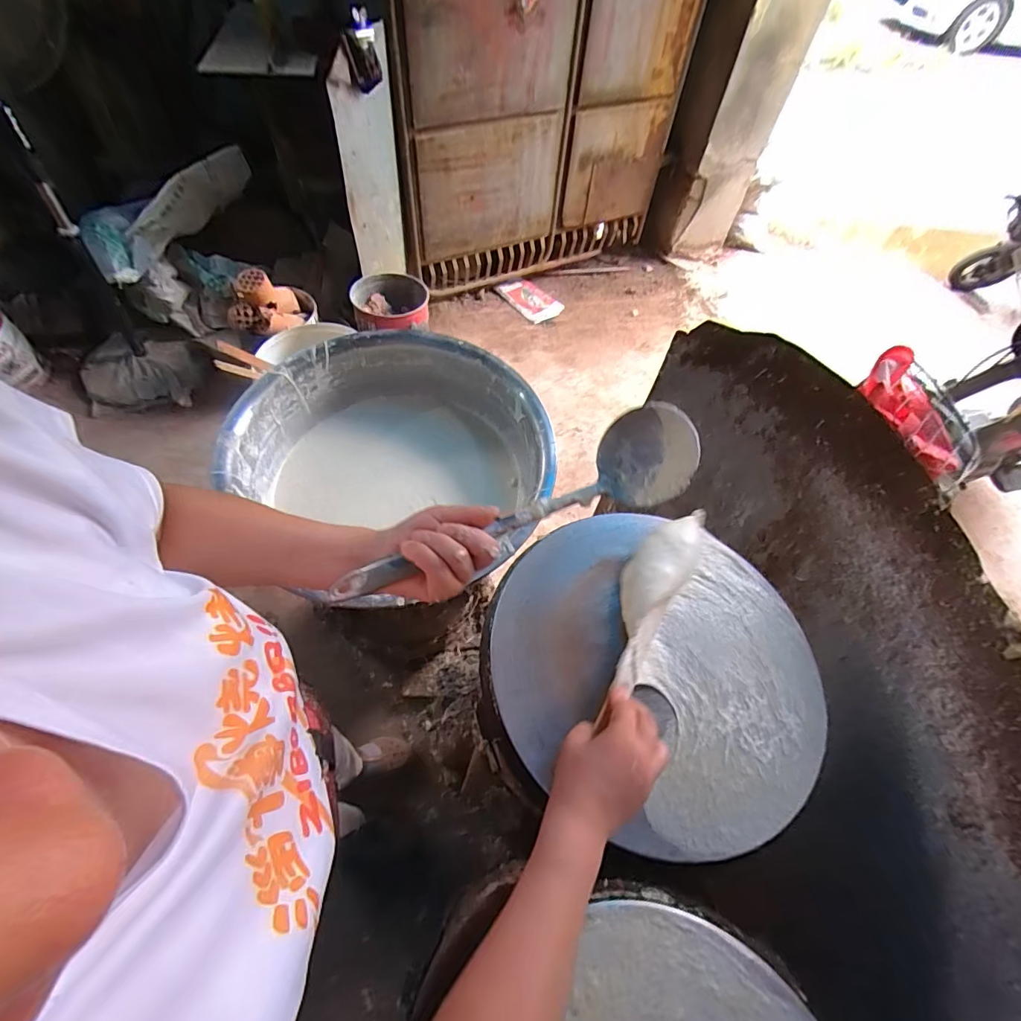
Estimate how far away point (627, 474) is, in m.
0.38
